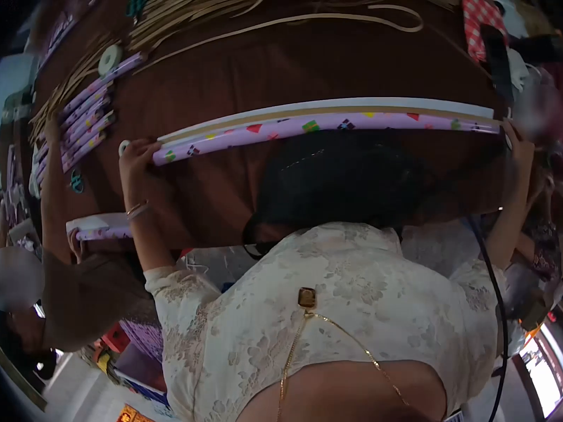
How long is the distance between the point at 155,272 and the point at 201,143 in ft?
0.815

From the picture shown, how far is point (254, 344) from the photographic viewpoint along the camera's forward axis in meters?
0.174

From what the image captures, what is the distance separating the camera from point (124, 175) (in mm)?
328

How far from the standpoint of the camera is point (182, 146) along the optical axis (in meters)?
0.358

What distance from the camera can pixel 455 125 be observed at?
266 mm

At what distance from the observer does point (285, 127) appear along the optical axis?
0.320 meters

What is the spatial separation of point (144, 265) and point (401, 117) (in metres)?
0.527

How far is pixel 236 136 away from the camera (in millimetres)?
335

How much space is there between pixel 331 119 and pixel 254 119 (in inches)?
4.89

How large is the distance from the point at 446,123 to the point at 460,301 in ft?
0.942

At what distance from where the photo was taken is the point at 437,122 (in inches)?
10.69

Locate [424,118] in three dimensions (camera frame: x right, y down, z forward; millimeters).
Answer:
(233, -155, 275)

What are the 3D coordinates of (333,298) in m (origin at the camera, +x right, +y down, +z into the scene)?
(0.054, 0.094, 0.212)

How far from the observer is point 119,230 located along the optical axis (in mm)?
455

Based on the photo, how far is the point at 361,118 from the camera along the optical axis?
0.974 feet

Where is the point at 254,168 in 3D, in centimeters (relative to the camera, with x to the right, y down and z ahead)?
(-4.8, -7.5, 37.5)

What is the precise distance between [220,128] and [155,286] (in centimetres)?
30.6
